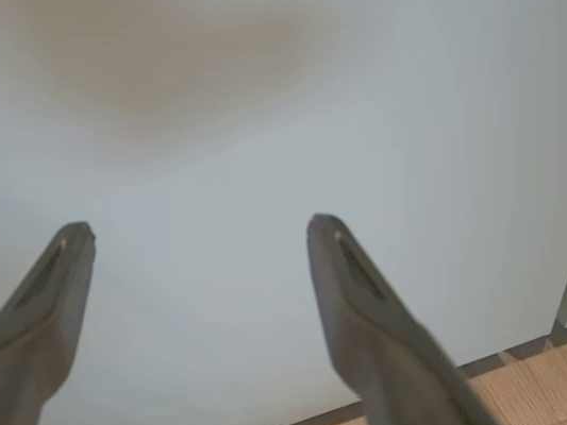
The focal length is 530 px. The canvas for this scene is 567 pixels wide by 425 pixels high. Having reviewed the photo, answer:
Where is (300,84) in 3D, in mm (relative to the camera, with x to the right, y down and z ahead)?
(7, -54, 218)

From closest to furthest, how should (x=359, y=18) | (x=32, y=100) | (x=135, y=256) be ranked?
(x=32, y=100), (x=359, y=18), (x=135, y=256)

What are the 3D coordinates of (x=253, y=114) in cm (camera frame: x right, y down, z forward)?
(-1.3, -4.2, 21.9)

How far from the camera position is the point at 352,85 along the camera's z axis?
22.8cm

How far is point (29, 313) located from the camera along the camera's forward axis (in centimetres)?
8.0

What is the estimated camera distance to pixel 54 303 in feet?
0.275

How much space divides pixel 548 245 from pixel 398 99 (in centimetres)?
19.4

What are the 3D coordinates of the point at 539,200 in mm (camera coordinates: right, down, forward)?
(150, -8, 333)

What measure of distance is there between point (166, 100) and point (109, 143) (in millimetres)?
30

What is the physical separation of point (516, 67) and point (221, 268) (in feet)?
0.571

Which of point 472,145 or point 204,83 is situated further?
point 472,145

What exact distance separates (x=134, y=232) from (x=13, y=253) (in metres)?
0.056

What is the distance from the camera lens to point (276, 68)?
0.208 m

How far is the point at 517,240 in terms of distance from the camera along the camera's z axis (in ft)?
1.169

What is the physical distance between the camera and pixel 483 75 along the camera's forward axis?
0.251m

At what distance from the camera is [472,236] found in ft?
1.104

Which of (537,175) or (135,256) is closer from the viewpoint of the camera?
(135,256)

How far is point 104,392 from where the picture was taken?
0.323 metres

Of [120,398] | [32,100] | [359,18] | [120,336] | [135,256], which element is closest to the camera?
[32,100]

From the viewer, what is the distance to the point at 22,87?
0.574ft

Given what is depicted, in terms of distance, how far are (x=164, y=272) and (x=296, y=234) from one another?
0.072 metres

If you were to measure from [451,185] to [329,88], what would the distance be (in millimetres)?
107
